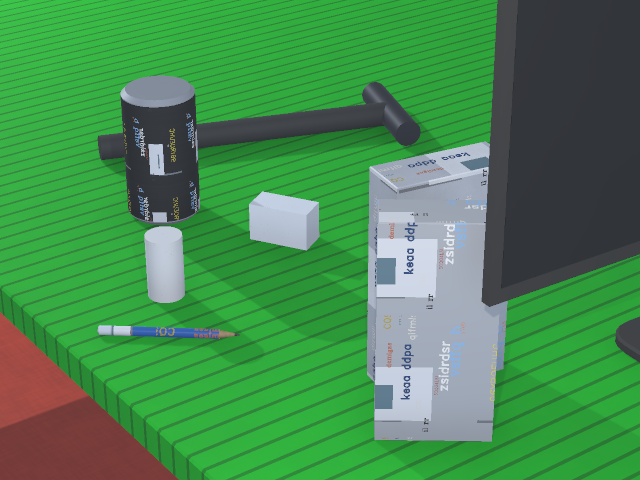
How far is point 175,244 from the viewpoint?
4.080 feet

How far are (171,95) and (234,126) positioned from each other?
19.4cm

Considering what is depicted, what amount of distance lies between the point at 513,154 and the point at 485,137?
24.30 inches

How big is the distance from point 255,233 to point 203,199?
0.098m

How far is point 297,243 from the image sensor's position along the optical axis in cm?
134.6

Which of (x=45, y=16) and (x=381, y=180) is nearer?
(x=381, y=180)

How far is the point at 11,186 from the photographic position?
146.2cm

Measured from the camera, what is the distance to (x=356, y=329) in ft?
4.022

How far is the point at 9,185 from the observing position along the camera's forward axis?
1.464m

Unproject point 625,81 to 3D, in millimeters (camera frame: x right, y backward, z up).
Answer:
(195, -976, 101)

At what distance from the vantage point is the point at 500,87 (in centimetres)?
92.0

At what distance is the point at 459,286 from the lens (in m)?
1.030

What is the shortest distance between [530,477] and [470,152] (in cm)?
23.5

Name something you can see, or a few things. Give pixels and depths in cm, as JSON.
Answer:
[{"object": "cylinder", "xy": [164, 264], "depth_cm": 124.7}, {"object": "block", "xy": [284, 220], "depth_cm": 134.1}]

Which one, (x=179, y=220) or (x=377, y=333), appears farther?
(x=179, y=220)

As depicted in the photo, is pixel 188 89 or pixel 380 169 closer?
pixel 380 169

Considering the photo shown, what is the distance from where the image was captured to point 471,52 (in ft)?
5.823

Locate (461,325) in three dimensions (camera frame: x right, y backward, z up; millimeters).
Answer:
(96, -1044, -58)
